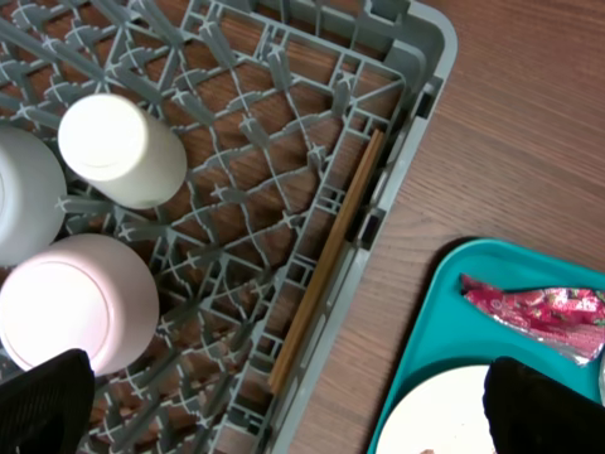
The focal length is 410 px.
Prompt: Of left or right, which half of the picture contains the pink bowl at [77, 318]?
Response: Left

Prompt: If the camera turned toward the pink bowl at [77, 318] and badly overshot, from which edge of the view would the pink bowl at [77, 318] leave, right or left?
Response: Right

